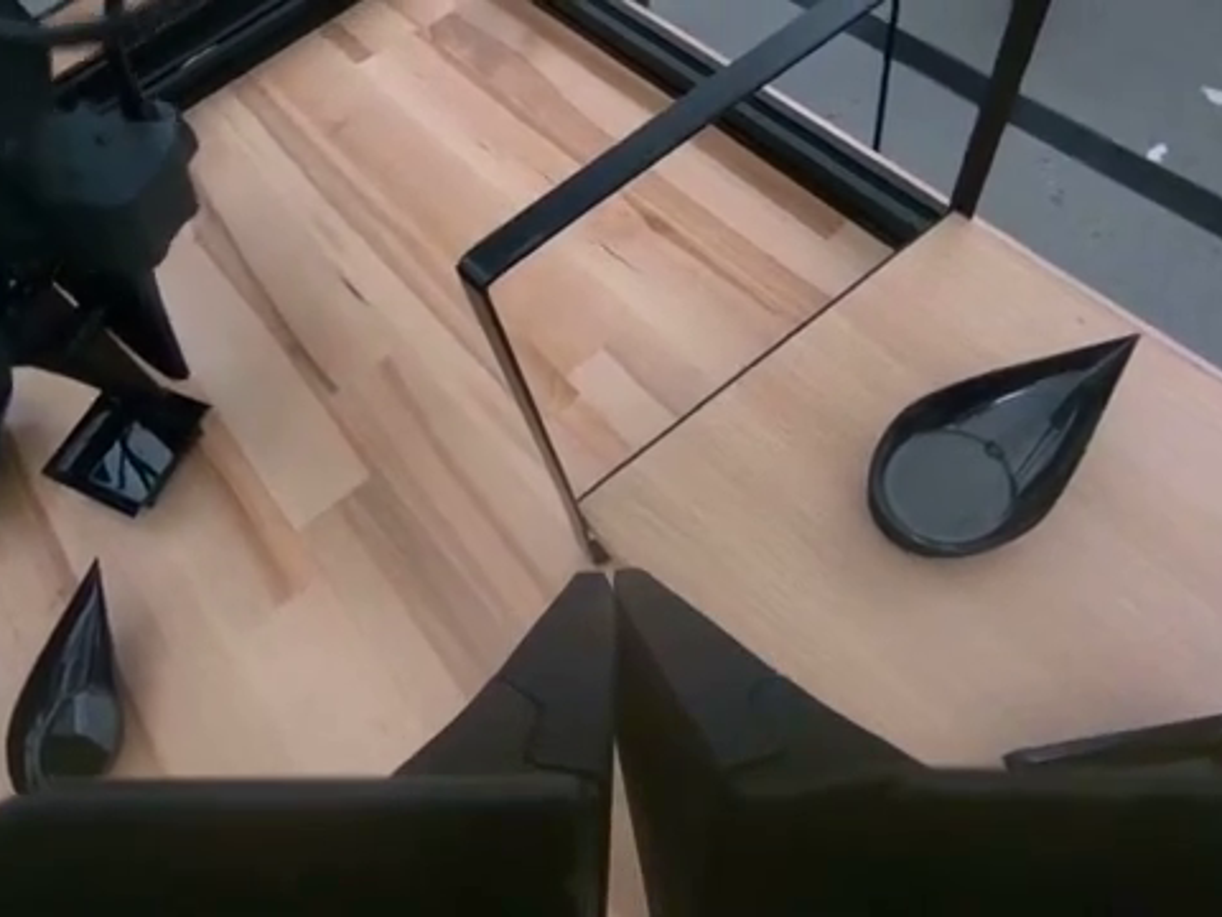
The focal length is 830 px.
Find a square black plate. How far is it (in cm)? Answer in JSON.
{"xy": [120, 454], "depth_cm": 38.9}
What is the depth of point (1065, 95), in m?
1.462
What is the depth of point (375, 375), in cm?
40.0
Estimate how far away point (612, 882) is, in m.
0.281
